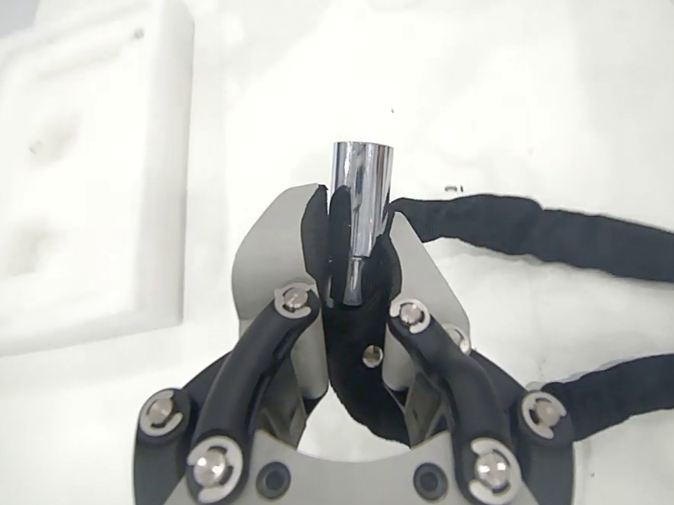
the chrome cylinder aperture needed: 1.7 centimetres
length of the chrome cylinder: 5.1 centimetres
